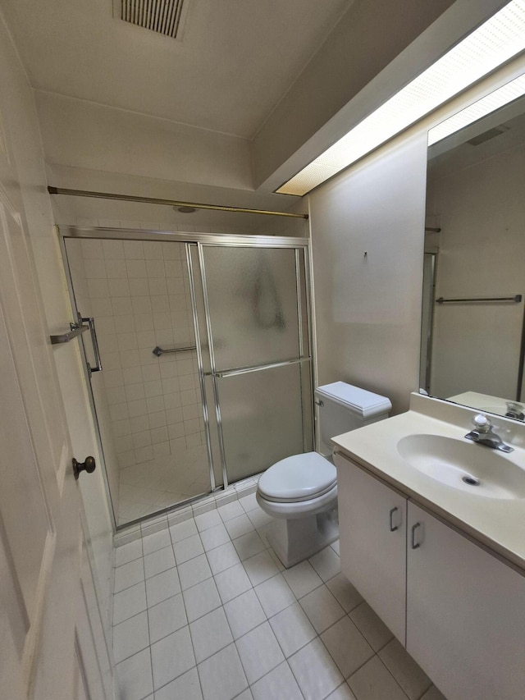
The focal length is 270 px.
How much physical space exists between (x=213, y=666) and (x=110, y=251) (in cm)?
270

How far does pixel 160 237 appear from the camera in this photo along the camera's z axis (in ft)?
5.33

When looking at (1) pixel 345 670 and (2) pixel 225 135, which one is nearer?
(1) pixel 345 670

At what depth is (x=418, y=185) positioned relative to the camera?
1336mm

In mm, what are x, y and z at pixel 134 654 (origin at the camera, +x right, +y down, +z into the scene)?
(-554, 1314, 1185)

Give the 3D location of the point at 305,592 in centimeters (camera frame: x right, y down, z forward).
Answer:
(21, 121, 137)

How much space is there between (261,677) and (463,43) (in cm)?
240

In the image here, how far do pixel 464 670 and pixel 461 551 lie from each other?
386 mm

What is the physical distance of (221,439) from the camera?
2061mm

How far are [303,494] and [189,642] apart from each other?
31.0 inches

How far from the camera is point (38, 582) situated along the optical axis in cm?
42

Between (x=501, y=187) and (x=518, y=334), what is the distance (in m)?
0.57

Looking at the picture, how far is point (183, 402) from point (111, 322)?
3.34 ft

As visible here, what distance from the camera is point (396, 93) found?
1122 mm

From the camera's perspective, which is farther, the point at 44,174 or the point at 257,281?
the point at 257,281

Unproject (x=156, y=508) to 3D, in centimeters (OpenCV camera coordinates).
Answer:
(-77, 115, 199)

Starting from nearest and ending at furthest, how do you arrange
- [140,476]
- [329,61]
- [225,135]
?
1. [329,61]
2. [225,135]
3. [140,476]

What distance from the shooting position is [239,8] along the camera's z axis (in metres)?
1.01

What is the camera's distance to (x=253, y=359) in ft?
6.90

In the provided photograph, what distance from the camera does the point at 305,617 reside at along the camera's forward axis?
1261mm

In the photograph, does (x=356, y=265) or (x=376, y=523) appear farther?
(x=356, y=265)

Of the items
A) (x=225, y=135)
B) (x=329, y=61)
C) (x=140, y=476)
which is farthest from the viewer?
(x=140, y=476)

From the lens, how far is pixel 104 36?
1.08 metres
